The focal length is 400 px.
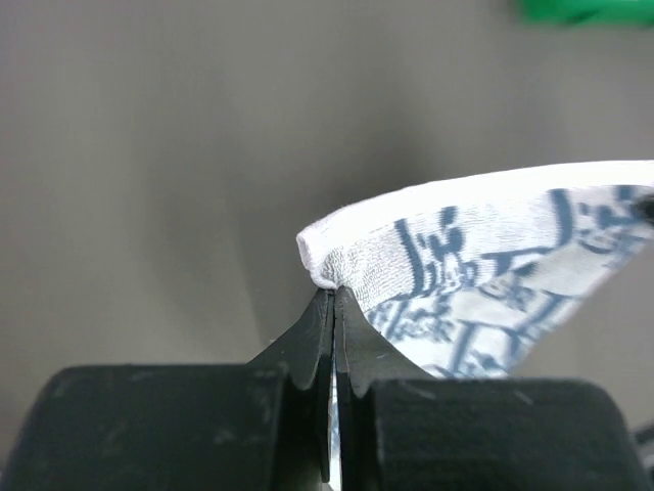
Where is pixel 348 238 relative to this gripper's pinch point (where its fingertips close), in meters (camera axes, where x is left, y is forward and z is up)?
(-0.005, 0.001, 0.022)

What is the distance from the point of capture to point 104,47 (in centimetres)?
30.1

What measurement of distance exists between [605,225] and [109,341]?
1.131 feet

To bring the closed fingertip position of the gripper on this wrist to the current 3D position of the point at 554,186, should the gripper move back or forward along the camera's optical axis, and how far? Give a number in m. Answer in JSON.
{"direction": "forward", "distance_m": 0.074}

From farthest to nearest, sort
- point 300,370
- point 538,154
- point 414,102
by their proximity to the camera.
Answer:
point 538,154, point 414,102, point 300,370

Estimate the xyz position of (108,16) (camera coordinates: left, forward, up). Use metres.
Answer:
(0.171, 0.302, 0.175)

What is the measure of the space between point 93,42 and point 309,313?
306mm

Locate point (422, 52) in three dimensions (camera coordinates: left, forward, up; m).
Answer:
(-0.088, 0.386, 0.188)

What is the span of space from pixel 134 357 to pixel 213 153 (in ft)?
0.561

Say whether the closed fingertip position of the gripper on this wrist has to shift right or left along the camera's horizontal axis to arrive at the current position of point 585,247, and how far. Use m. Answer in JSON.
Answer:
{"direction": "right", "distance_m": 0.149}

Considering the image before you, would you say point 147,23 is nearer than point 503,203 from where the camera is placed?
No

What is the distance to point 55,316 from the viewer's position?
0.289m

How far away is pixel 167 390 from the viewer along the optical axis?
0.108 ft

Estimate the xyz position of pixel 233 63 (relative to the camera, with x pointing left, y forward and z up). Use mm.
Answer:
(82, 331, 152)

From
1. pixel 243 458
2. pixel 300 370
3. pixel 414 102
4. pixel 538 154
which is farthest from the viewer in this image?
pixel 538 154

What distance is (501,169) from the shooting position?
413 mm

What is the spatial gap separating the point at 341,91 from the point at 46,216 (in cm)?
25.7

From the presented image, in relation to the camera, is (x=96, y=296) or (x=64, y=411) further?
(x=96, y=296)

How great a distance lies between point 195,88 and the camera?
0.321m

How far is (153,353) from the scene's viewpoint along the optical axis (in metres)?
0.309

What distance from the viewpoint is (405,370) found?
34 millimetres

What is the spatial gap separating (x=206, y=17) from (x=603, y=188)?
31.6 cm

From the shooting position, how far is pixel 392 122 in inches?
14.77

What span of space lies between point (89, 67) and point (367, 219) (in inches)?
10.72

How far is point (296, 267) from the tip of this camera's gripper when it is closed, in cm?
19.8

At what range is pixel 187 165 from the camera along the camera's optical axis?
31.8 cm

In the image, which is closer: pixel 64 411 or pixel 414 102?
pixel 64 411
